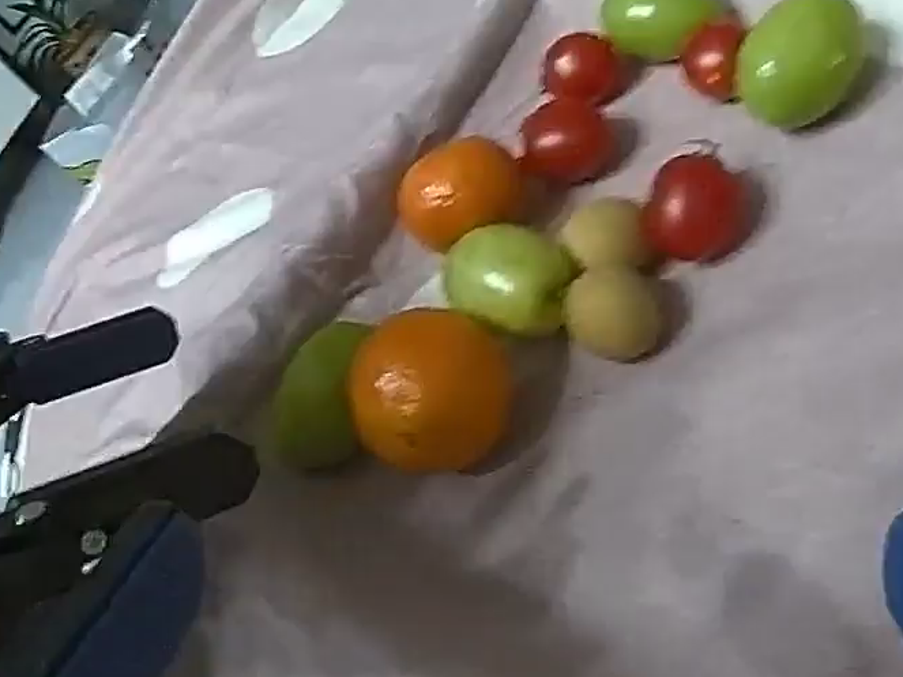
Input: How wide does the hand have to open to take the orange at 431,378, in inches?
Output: I'd put it at 1.8 in.
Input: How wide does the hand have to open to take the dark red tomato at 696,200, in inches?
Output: I'd put it at 1.1 in.
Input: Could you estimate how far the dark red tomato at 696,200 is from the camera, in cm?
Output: Roughly 23.2 cm.
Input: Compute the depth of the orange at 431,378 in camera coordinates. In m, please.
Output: Roughly 0.219 m.
